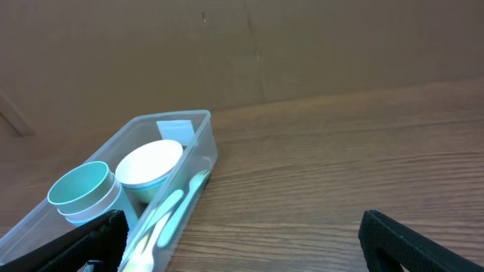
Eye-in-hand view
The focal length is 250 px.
[request] Which way should I jog the tool to line it up with the container located at (42,226), left or right?
1) left 2) right
[reply] 1
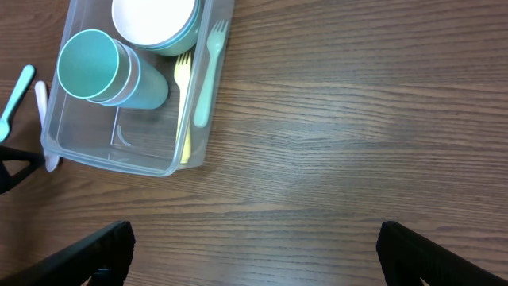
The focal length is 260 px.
[request] Which way should I jog the tool to line it up with the light blue fork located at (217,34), left or right?
1) right 2) left
[reply] 2
